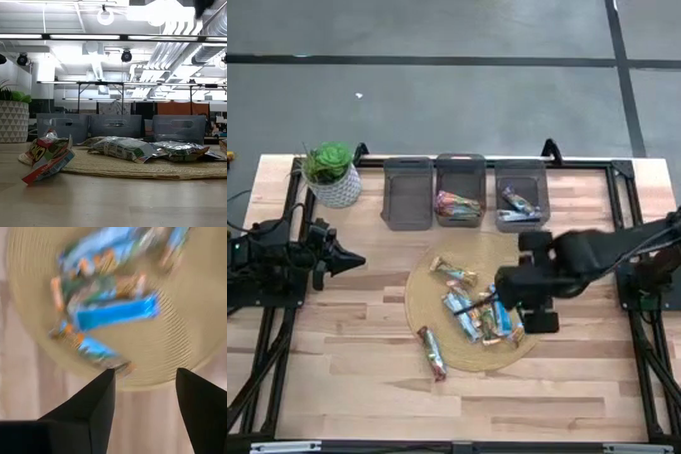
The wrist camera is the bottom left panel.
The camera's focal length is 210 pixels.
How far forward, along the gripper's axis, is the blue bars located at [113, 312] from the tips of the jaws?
19.8 centimeters
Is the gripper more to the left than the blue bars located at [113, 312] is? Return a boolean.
false
